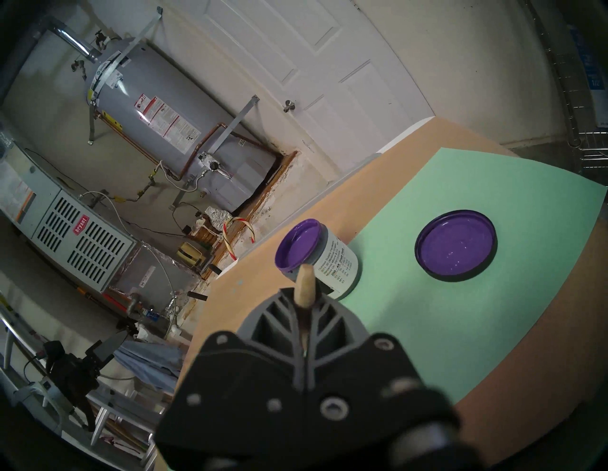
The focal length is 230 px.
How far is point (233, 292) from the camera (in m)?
0.486
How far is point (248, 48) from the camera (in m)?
1.181
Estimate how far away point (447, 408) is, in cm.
4.7
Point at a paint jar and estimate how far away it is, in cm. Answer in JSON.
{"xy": [311, 244], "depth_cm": 24.7}
